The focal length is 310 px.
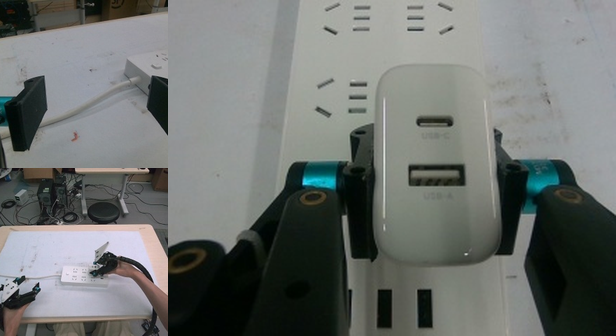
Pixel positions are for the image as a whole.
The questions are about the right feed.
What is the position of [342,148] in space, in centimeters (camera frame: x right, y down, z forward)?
(-2.0, -0.8, 12.3)

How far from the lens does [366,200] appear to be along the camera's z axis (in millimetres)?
84

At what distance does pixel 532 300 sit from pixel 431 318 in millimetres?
56

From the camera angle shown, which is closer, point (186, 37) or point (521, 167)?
point (521, 167)

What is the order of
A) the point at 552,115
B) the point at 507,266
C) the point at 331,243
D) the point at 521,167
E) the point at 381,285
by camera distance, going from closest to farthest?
the point at 331,243
the point at 521,167
the point at 381,285
the point at 507,266
the point at 552,115

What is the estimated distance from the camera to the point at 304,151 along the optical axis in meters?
0.123

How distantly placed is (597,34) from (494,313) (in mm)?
168

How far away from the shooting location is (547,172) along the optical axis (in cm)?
8.8

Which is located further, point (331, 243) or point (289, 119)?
point (289, 119)

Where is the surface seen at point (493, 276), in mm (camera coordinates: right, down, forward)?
(36, 39, 107)

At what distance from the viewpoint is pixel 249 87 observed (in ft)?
0.546

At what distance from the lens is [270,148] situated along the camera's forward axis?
0.156 m

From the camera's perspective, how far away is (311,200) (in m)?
0.077

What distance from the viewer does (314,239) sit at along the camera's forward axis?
0.204 feet

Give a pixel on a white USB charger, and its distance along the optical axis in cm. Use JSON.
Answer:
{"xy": [435, 161], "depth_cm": 8.6}

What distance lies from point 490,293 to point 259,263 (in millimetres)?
77

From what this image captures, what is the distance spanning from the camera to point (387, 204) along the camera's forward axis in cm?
8.4

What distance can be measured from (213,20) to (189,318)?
0.620 feet
